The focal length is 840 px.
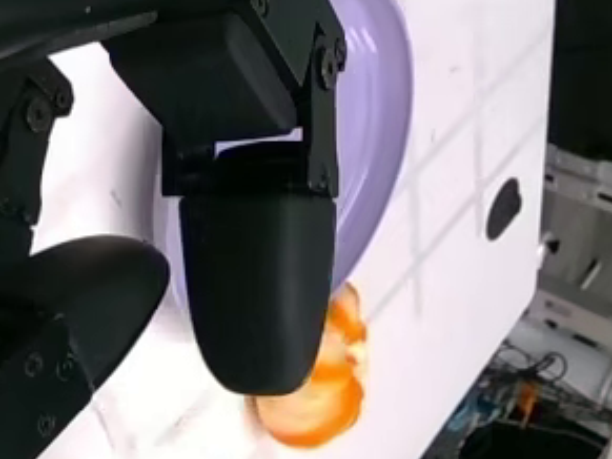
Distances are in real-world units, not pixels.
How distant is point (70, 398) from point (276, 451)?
49.5cm

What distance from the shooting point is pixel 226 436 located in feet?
1.696

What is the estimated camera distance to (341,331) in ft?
1.739

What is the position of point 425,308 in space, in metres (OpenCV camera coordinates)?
(0.097, 0.065, 0.704)

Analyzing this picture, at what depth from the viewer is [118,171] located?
0.354m

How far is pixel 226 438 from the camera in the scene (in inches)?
20.40

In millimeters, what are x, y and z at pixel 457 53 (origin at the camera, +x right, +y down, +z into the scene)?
(102, -120, 580)

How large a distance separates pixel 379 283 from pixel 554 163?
61.7cm

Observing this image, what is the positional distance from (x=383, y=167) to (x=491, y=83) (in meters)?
0.167

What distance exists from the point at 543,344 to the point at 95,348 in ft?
8.871

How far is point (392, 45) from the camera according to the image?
48.8 centimetres

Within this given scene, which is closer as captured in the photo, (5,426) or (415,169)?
(5,426)

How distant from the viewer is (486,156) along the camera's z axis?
688 mm

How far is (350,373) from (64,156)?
26.0cm

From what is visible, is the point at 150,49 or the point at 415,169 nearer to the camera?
the point at 150,49

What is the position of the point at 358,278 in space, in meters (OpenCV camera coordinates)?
(0.035, 0.034, 0.585)

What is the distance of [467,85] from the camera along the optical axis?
61.0 cm

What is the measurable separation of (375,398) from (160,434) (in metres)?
0.271

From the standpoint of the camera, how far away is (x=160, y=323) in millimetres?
421

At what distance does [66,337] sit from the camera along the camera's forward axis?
0.104 m
